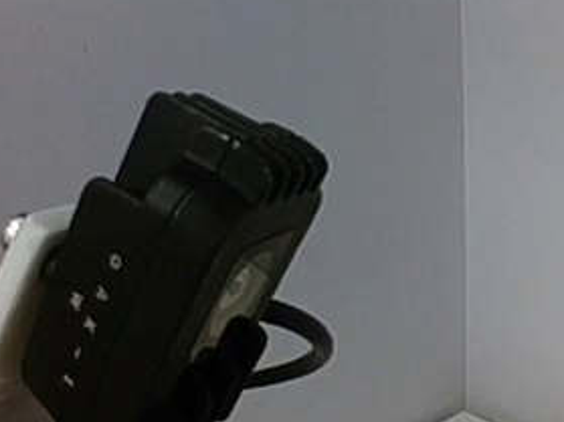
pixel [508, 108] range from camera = 0.681 m
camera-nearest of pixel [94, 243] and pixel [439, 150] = pixel [94, 243]
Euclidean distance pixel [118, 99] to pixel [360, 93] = 0.240 m
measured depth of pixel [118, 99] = 0.523 m
